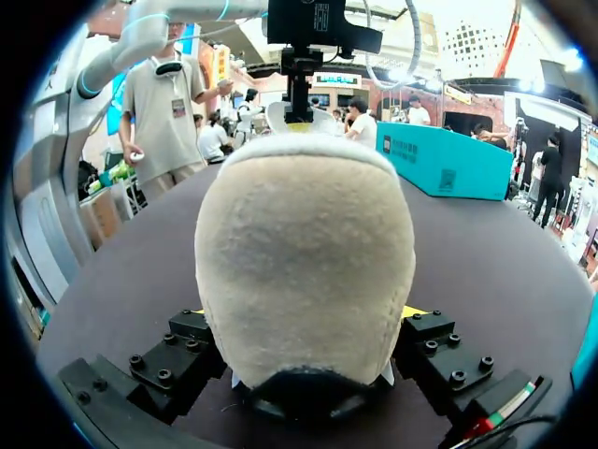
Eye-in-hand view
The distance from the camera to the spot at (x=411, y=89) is 4104 mm.
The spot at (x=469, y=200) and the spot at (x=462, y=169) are 77 mm apart.
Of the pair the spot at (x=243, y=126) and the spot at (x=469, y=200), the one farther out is the spot at (x=243, y=126).
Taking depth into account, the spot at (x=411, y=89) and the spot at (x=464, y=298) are 6369 mm apart.
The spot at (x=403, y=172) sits 450 mm from the camera.
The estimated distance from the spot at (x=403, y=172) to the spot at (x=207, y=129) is 2553 mm.
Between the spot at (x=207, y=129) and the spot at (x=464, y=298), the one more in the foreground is the spot at (x=464, y=298).
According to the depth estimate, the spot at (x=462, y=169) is 311 mm from the camera.
